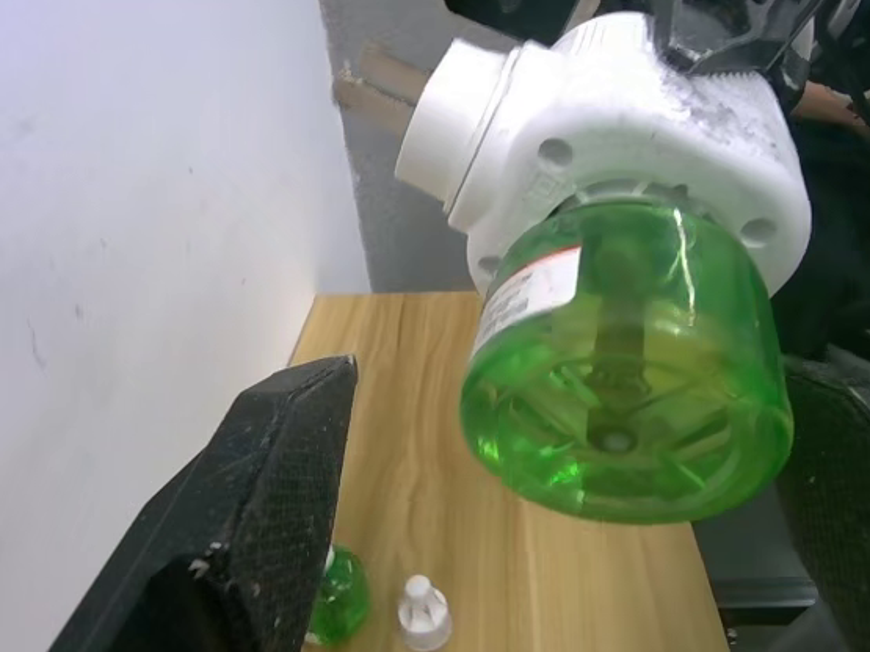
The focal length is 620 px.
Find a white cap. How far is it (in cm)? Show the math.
Position in the image: (422, 612)
Opposite edges: (398, 613), (449, 613)
Apparent size = 449 - 398 = 51 px
Actual size ≈ 2.6 cm
Distance from the camera = focal length * actual size / apparent size = 620 * 2.6 / 51 = 31.6 cm
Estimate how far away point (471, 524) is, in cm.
39.0
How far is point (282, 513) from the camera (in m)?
0.069
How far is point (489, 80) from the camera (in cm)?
10.4
